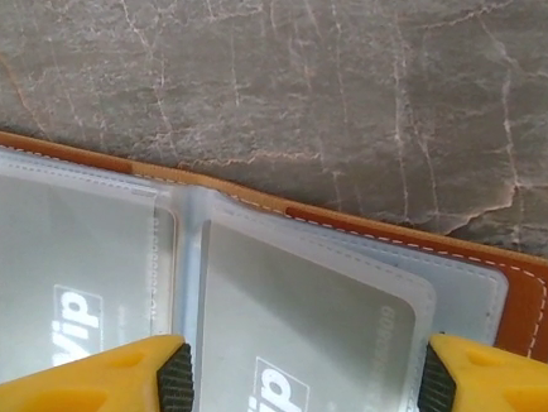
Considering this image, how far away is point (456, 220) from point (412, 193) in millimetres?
11

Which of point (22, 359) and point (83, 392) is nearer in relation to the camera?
point (83, 392)

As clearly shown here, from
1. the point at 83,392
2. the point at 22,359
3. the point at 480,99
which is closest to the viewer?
the point at 83,392

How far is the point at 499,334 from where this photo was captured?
0.097 metres

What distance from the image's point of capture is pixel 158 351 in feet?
0.275

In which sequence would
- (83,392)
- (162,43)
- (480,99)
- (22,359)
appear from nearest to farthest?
(83,392), (480,99), (162,43), (22,359)

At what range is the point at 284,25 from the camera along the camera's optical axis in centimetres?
10.5

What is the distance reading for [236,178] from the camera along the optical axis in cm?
12.0

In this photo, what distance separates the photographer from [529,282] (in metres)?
0.096

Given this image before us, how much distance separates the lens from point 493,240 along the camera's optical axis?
0.333 feet

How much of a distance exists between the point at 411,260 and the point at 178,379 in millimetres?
48

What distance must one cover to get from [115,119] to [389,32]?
72 mm

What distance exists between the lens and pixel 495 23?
9.0cm

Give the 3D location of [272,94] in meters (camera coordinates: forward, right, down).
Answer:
(0.110, 0.000, -0.025)

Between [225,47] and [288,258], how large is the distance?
0.050m

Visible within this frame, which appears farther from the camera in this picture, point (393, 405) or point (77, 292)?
point (77, 292)

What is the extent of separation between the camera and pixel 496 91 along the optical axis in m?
0.093

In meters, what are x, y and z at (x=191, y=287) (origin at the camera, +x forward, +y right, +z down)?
(0.118, -0.019, 0.019)

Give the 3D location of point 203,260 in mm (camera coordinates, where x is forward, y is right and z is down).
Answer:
(115, -16, 12)

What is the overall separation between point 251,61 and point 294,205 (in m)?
0.034

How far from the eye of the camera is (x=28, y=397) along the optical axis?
7.1 centimetres

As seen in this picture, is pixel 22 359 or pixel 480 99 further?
pixel 22 359

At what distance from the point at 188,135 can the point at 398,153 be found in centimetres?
5.1
